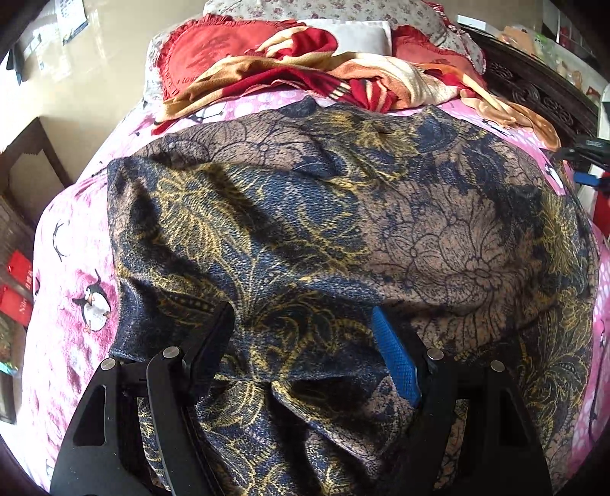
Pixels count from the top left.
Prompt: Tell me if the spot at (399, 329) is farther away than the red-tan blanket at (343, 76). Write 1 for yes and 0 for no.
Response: 0

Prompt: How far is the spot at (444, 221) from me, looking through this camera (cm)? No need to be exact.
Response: about 14 centimetres

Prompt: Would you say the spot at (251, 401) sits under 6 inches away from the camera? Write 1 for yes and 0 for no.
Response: 1

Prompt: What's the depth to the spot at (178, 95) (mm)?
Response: about 191 millimetres

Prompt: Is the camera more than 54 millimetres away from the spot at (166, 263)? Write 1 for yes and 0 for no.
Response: 1

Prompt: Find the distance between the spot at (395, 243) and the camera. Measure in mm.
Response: about 137 millimetres

